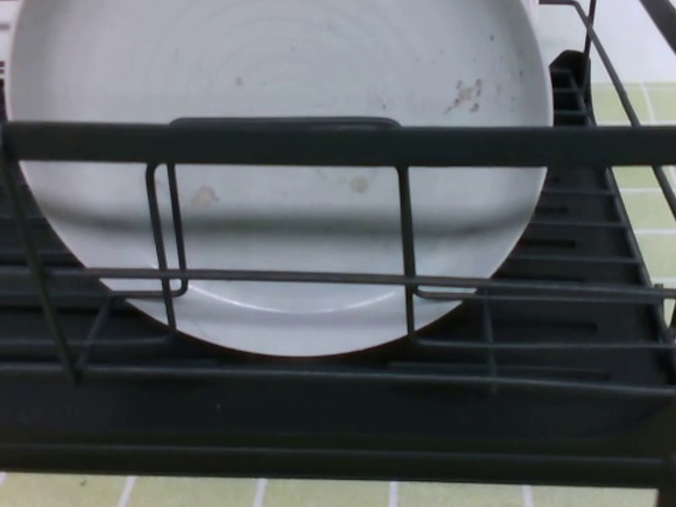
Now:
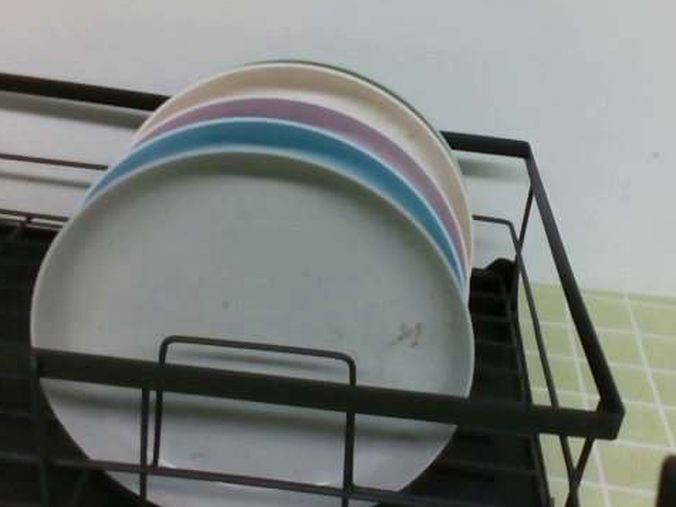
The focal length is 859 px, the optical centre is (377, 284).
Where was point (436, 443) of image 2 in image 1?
[511, 230]
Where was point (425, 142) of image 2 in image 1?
out of view
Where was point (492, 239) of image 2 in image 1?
[554, 35]
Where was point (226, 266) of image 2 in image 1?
[232, 28]
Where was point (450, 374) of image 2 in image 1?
hidden
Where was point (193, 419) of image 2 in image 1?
[223, 235]
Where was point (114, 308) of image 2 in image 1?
[106, 99]
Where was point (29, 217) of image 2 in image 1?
hidden
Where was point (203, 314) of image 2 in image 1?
[214, 97]
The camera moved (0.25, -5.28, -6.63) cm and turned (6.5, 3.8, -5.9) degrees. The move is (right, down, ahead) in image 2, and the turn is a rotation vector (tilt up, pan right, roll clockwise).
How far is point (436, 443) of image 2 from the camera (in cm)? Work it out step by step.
Same point in image 1: (511, 230)
Lens distortion: small
Corrected for the turn = (511, 230) rotated by (-6.5, -3.8, 5.9) degrees = (453, 339)
Parallax in y = 339 - 443 = -104 px
Pixels from centre = 339 - 284 = 55 px
Depth = (focal length * move down - pixels from centre * move ahead) / parallax = (859 * (-5.28) - 55 * (-6.63)) / (-104) = (-4535.52 - (-364.65)) / (-104) = -4170.87 / (-104) = 40.1 cm
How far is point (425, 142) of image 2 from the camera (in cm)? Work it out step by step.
Same point in image 1: out of view, so can't triangulate
Depth ≈ 41.6 cm
